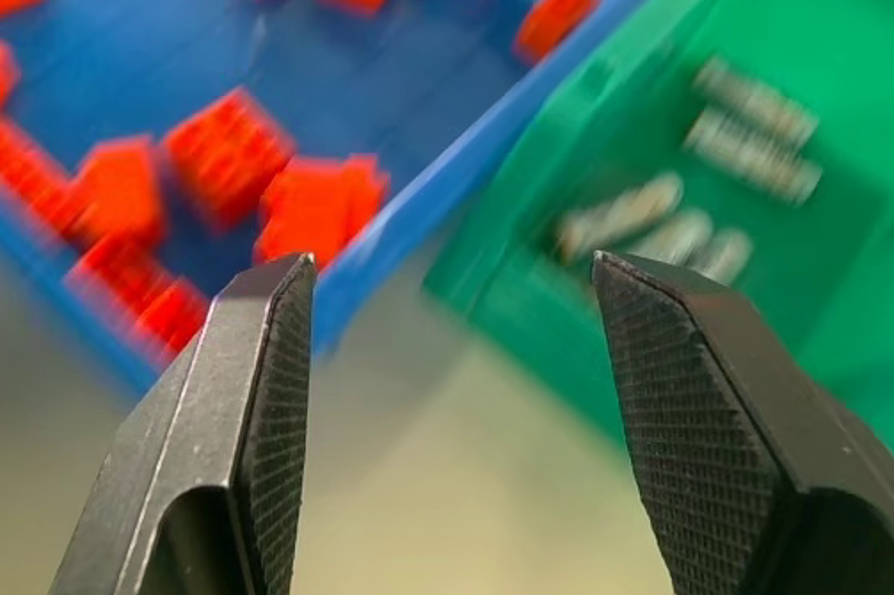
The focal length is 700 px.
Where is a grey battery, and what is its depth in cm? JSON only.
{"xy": [585, 230], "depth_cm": 24.1}
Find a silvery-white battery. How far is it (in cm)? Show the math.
Position in the image: (720, 139)
Edges: (694, 126), (813, 189)
Size in the image = √((813 - 694)² + (189 - 126)²) = 135 px
Actual size ≈ 5.0 cm
Distance from the camera = focal length · actual size / size in the image = 700 · 5.0 / 135 = 25.9 cm
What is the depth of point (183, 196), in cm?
23.9
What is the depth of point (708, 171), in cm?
26.9
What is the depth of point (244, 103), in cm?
24.3
